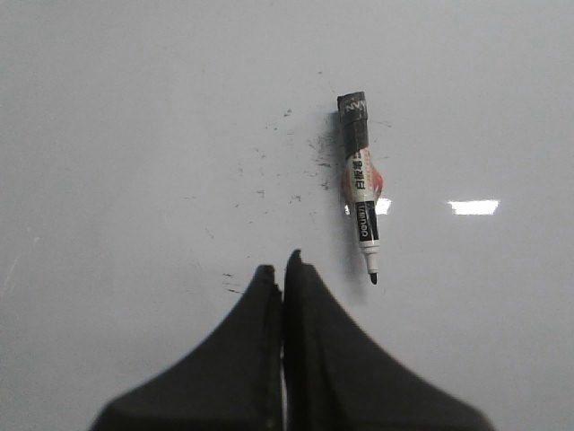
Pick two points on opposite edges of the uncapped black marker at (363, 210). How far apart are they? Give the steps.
Actual span: about 13.9 cm
Edges: (352, 93), (370, 279)
Span in the image = sqrt((370 - 352)^2 + (279 - 93)^2) = 187 px
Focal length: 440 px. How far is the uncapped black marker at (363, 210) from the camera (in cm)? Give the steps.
Distance from the camera = focal length * actual span / span in the image = 440 * 13.9 / 187 = 32.7 cm
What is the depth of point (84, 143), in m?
0.384
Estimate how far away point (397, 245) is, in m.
0.345
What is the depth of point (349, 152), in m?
0.324
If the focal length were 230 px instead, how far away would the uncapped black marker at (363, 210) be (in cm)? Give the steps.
Distance from the camera = focal length * actual span / span in the image = 230 * 13.9 / 187 = 17.1 cm
